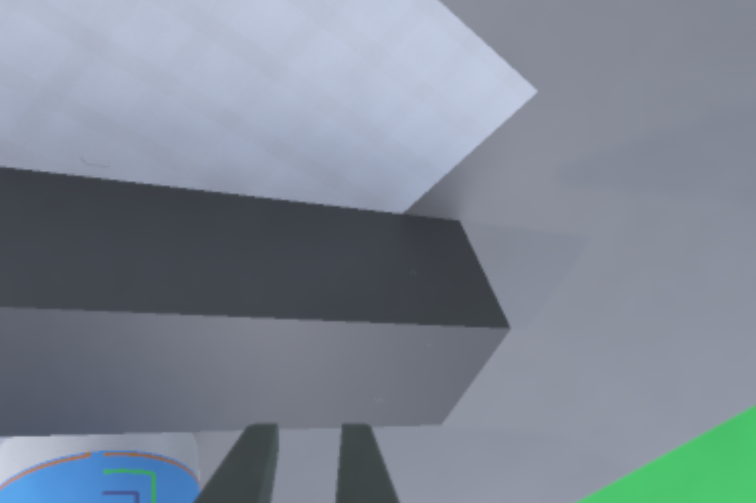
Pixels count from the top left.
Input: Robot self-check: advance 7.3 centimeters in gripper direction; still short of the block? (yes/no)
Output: No
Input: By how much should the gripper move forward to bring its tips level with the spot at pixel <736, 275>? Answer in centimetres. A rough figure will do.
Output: 15 centimeters
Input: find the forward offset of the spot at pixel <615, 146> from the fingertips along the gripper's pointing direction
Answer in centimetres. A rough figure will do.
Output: 11 centimeters
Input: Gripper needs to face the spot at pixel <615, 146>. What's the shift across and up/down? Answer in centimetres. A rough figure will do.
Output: 8 centimeters right; 1 centimeter up
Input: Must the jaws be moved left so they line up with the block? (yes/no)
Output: Yes
